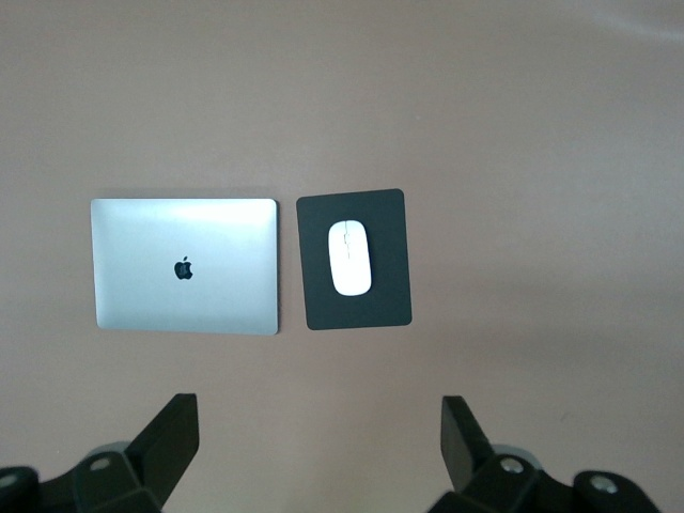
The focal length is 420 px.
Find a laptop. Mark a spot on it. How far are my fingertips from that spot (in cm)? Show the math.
Where the fingertips would meet: at (319, 417), depth ≈ 16.4 cm
Laptop: at (182, 264), depth ≈ 65.3 cm
Ahead = object depth - fingertip depth = 65.3 - 16.4 = 48.9 cm
Right of the fingertips ≈ -24.7 cm
Down from the fingertips ≈ -5.7 cm
Straight-line distance = √(ahead² + right² + down²) = √(48.9² + (-24.7)² + (-5.7)²) = 55.1 cm
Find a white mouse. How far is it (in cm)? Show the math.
Pixel: (347, 245)
Edge pixels: (345, 220), (353, 295)
Size in the image = √((353 - 345)² + (295 - 220)²) = 75 px
Actual size ≈ 11.4 cm
Distance = focal length × actual size / size in the image = 420 × 11.4 / 75 = 63.8 cm
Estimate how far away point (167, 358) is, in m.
0.678
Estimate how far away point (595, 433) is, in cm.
63.1
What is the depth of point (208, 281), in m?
0.651
